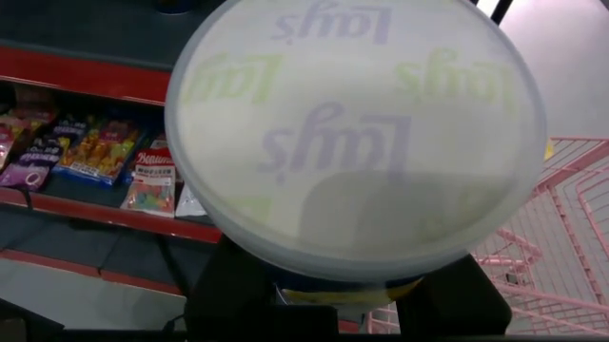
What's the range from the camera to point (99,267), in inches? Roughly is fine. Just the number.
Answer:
41
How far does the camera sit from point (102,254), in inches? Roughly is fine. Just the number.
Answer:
41
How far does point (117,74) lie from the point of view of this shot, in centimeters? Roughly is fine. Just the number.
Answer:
38
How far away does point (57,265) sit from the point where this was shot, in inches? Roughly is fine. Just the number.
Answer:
42
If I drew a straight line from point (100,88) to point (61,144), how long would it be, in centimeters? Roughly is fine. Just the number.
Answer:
54
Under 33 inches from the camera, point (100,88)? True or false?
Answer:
true
